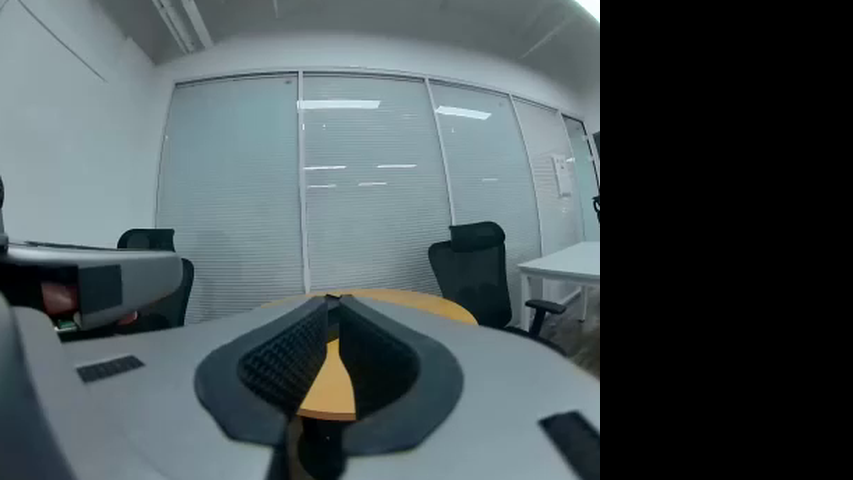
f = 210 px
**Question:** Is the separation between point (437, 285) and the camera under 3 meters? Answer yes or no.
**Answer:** Yes

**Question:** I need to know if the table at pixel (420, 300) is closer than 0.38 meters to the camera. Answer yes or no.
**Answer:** No

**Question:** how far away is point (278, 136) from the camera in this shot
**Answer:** I'd say 1.33 meters.

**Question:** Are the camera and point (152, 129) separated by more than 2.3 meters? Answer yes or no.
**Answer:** No

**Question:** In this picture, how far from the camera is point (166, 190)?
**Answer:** Estimated at 1.39 meters.

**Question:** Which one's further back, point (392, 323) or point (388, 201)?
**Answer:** Point (388, 201).

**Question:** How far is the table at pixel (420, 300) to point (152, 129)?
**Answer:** Just about 2.10 meters.

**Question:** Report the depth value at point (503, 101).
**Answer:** Maybe 1.17 meters.

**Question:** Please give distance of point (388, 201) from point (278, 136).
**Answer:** About 0.88 meters apart.

